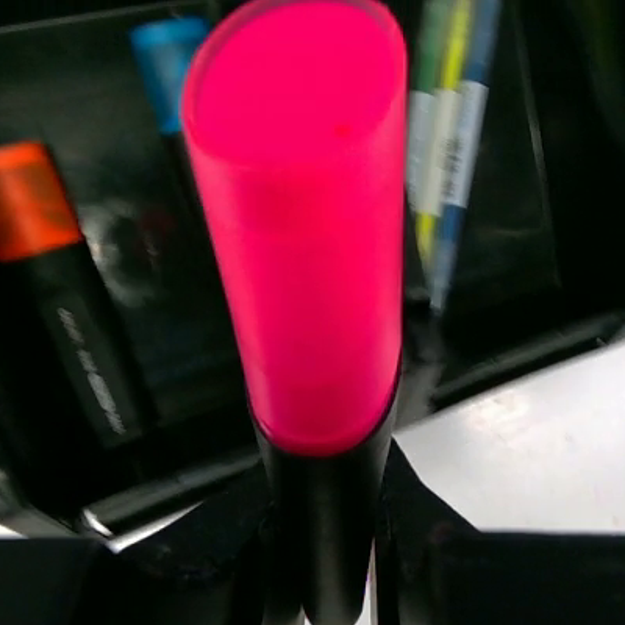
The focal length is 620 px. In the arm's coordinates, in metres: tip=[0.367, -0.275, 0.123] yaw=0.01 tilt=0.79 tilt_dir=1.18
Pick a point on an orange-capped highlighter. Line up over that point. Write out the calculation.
Orange-capped highlighter: pixel (13, 185)
Where the gripper would land: (256, 374)
Error right in the picture ≈ -0.078 m
Error up in the picture ≈ 0.068 m
Picture right, in the arm's axes = (cos(yaw), sin(yaw)) = (cos(0.01), sin(0.01)) = (1.000, 0.010)
Picture up, in the arm's axes = (-sin(yaw), cos(yaw)) = (-0.010, 1.000)
Move = error right × picture right + error up × picture up = -0.078 × (1.000, 0.010) + 0.068 × (-0.010, 1.000) = (-0.079, 0.067) m
Target = tip + move = (0.367, -0.275) + (-0.079, 0.067) = (0.288, -0.208) m
Length of the move = √((-0.079)² + 0.067²) = 0.104 m
Lined up to begin with (within 0.02 m)? 0.104 ≥ 0.02, so no
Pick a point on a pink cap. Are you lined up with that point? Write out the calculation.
Pink cap: pixel (294, 94)
Where the gripper would land: (256, 374)
Error right in the picture ≈ -0.033 m, ignoring height (the point only appears right of the landing spot because of the viewpoint)
Error up in the picture ≈ 0.054 m
Picture right, in the arm's axes = (cos(yaw), sin(yaw)) = (cos(0.01), sin(0.01)) = (1.000, 0.010)
Picture up, in the arm's axes = (-sin(yaw), cos(yaw)) = (-0.010, 1.000)
Move = error right × picture right + error up × picture up = -0.033 × (1.000, 0.010) + 0.054 × (-0.010, 1.000) = (-0.034, 0.054) m
Target = tip + move = (0.367, -0.275) + (-0.034, 0.054) = (0.333, -0.221) m
Length of the move = √((-0.034)² + 0.054²) = 0.064 m
Lined up (within 0.02 m)? 0.064 ≥ 0.02, so no
